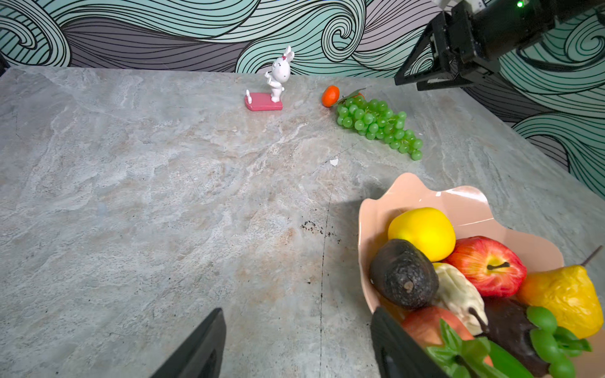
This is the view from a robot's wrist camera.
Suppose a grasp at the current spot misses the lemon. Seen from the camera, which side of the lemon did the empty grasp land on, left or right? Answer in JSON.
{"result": "left"}
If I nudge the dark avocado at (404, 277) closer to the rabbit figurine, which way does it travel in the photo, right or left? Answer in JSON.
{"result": "left"}
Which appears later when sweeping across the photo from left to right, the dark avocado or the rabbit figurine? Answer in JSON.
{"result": "the dark avocado"}
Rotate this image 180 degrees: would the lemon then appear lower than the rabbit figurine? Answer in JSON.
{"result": "no"}
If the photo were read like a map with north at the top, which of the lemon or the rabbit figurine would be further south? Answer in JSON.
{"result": "the lemon"}
